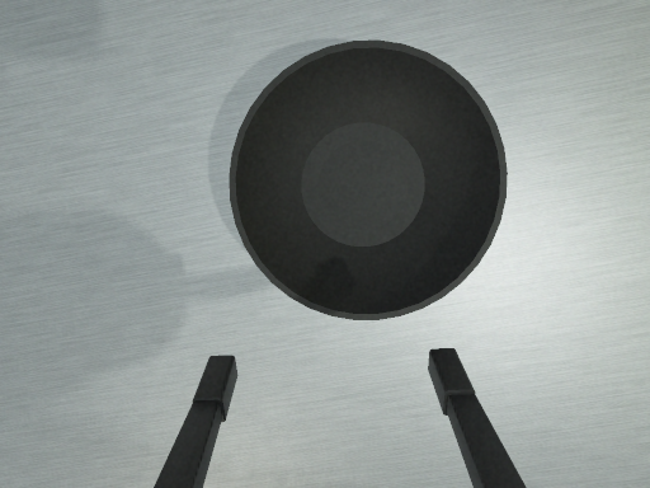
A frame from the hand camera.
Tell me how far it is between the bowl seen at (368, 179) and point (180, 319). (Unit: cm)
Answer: Roughly 13.3 centimeters in a straight line.
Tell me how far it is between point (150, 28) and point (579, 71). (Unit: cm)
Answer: Roughly 22.0 centimeters in a straight line.
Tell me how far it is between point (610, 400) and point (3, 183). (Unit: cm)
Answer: Roughly 36.2 centimeters in a straight line.
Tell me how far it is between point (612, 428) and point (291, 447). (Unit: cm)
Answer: Roughly 18.5 centimeters in a straight line.
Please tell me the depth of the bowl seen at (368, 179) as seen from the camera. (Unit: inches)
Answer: About 8.6 inches.
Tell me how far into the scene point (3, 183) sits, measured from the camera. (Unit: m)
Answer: Somewhere near 0.233 meters.
